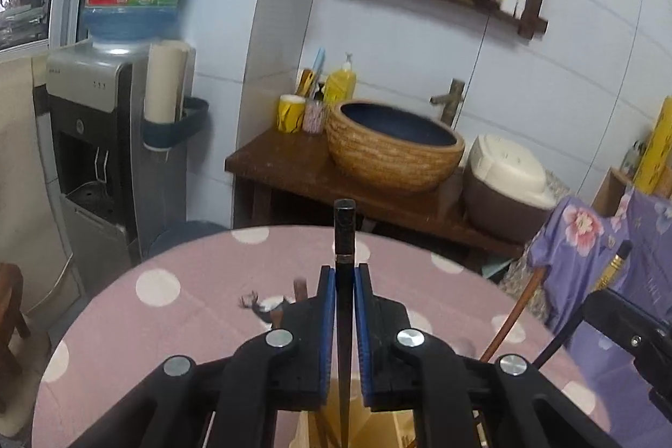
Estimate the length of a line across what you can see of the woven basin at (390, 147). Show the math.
Physical size ≈ 34.4 cm
Edges: (326, 127), (454, 169)
Size in the image = √((454 − 326)² + (169 − 127)²) = 135 px
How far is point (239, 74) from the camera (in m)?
0.766
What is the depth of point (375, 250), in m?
0.609
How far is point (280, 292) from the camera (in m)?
0.468
